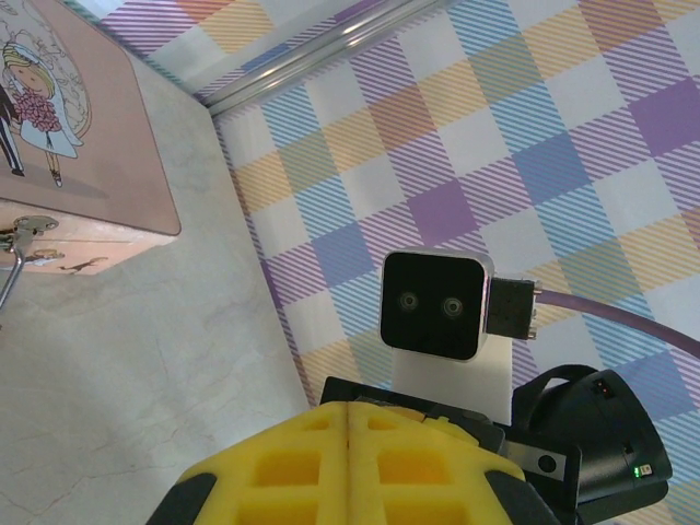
Q1. For my depth test, please say which of the spot at column 77, row 245 and the spot at column 688, row 311 is the farther object. Use a full sentence.
A1. When the spot at column 77, row 245 and the spot at column 688, row 311 are compared by camera distance, the farther is the spot at column 688, row 311.

Q2. Looking at this photo, what's the depth of the spot at column 83, row 341? Use a full sentence.
A2. Seen from the camera, the spot at column 83, row 341 lies at a depth of 31.9 centimetres.

Q3. Okay, the spot at column 338, row 499 versus the spot at column 338, row 286: which one's closer to the camera? Use a full sentence.
A3. In the comparison between the spot at column 338, row 499 and the spot at column 338, row 286, the closer to the camera is the spot at column 338, row 499.

Q4. From where this photo was taken, how far away is the spot at column 412, row 56? Use a full sentence.
A4. The estimated depth of the spot at column 412, row 56 from the camera is 71.6 centimetres.

Q5. What's the camera's distance to the spot at column 282, row 351? Use a full sentence.
A5. The camera is separated from the spot at column 282, row 351 by 64.5 centimetres.

Q6. What is the true 3D distance from the spot at column 282, row 351 to the spot at column 338, row 286? Use a full sentence.
A6. From the spot at column 282, row 351 to the spot at column 338, row 286 it is 15.1 centimetres.

Q7. What's the spatial distance between the spot at column 77, row 245 and the spot at column 338, row 499? Use a full sentence.
A7. The distance from the spot at column 77, row 245 to the spot at column 338, row 499 is 28.6 centimetres.

